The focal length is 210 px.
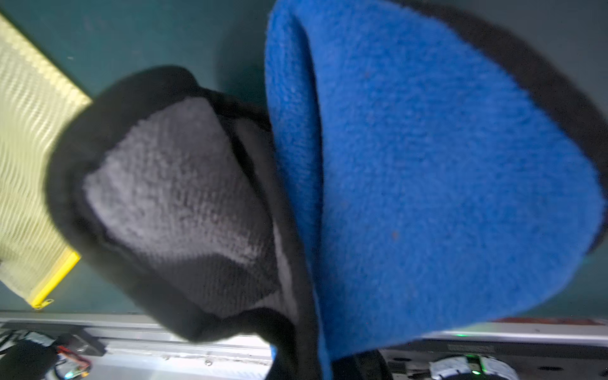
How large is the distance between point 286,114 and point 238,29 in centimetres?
5.5

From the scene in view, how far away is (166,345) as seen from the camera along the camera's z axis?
30.3cm

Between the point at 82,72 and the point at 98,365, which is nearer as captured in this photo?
the point at 82,72

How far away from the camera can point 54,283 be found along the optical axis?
26.1 centimetres

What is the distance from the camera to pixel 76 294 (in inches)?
10.82

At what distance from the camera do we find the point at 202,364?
1.010ft

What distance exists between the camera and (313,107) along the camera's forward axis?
0.070 meters

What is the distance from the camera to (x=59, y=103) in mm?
134

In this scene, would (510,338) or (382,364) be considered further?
(510,338)

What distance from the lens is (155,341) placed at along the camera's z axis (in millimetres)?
300

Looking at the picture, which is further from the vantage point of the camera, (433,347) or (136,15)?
(433,347)

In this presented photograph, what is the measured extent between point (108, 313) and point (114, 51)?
0.335 m

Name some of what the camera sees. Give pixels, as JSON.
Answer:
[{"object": "blue cloth", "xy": [444, 165]}]

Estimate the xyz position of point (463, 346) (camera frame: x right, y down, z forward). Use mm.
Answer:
(131, 122, 176)

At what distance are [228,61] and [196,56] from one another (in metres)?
0.017

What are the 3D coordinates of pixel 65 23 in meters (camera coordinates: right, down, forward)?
(-0.122, -0.078, 0.108)

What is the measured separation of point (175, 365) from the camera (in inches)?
12.99

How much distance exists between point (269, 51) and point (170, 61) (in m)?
0.070
